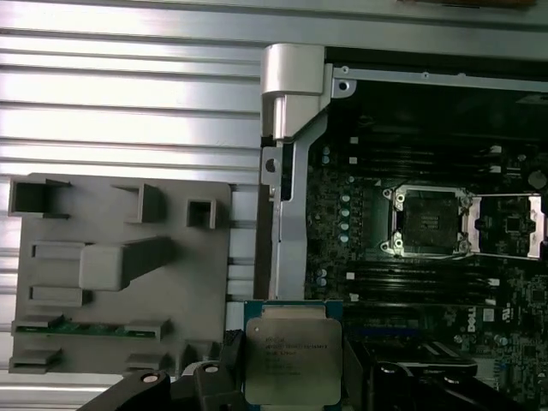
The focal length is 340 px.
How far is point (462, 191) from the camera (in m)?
0.355
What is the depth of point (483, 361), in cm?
34.9
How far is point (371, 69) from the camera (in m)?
0.204
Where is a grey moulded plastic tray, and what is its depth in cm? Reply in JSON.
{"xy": [124, 256], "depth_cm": 22.6}
